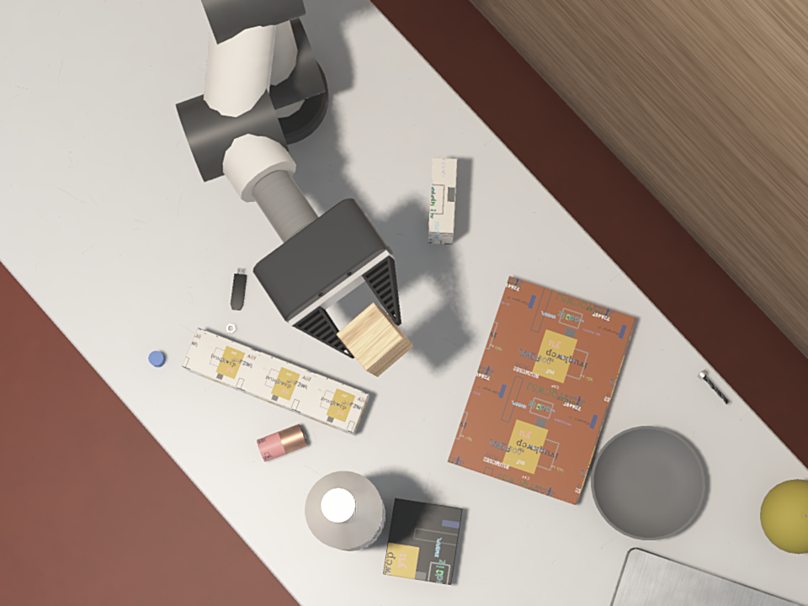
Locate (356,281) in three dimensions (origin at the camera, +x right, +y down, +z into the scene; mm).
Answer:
(-46, -21, 1597)

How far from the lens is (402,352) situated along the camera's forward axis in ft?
5.217

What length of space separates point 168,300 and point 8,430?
74.1 centimetres

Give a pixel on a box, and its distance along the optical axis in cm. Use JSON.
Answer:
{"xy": [275, 381], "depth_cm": 178.1}

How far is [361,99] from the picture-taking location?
187.1 cm

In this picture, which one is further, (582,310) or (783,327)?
(783,327)

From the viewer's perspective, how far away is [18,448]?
2.466 meters

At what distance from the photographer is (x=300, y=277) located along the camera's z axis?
1589mm

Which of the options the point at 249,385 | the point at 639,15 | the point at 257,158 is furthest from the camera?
the point at 639,15

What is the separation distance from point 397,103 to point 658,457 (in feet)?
1.609

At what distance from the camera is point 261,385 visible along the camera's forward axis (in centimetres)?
178.0

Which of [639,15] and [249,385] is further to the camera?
[639,15]

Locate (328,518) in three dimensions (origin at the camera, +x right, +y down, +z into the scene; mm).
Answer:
(-68, 195, 1498)

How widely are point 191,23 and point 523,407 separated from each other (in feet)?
1.897

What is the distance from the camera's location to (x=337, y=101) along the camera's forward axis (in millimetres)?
1871

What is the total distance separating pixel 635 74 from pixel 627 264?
408mm

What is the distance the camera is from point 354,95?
187.2 cm

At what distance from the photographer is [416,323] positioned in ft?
6.004
